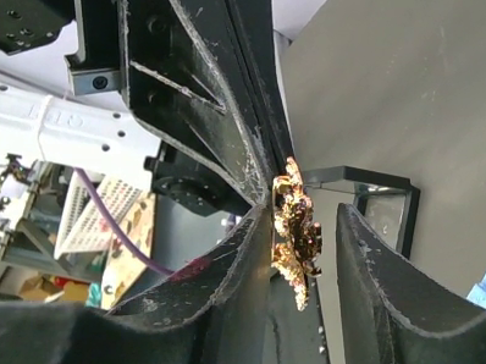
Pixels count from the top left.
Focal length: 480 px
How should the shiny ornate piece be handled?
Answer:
Grip it gently by its edges.
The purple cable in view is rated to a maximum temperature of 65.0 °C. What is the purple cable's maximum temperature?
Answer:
The purple cable is rated to a maximum of 65.0 °C.
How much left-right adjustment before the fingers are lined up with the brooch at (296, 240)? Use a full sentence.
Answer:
The lateral shift required before the jaws line up with the brooch at (296, 240) is 0.2 cm to the left.
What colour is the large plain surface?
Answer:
Grey
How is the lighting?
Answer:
The scene is brightly lit, with the upper left background looking washed out.
